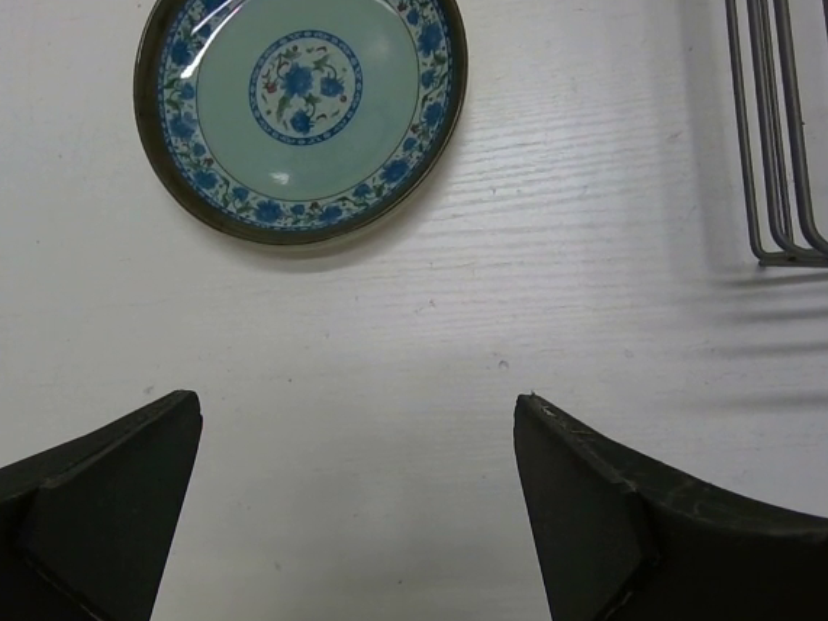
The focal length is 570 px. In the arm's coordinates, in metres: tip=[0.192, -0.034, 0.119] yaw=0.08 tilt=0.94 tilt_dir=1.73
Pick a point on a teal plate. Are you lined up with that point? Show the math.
Teal plate: at (295, 109)
Going straight down, the gripper lands at: (389, 393)
Gap right in the image ≈ -0.043 m
Gap up in the image ≈ 0.130 m
Image right, in the arm's axes = (cos(yaw), sin(yaw)) = (cos(0.08), sin(0.08)) = (0.997, 0.080)
Image up, in the arm's axes = (-sin(yaw), cos(yaw)) = (-0.080, 0.997)
Move = gap right × image right + gap up × image up = -0.043 × (0.997, 0.080) + 0.130 × (-0.080, 0.997) = (-0.053, 0.126) m
Target = tip + move = (0.192, -0.034) + (-0.053, 0.126) = (0.139, 0.092) m
Length of the move = √((-0.053)² + 0.126²) = 0.137 m
Lined up (within 0.02 m)? 0.137 ≥ 0.02, so no
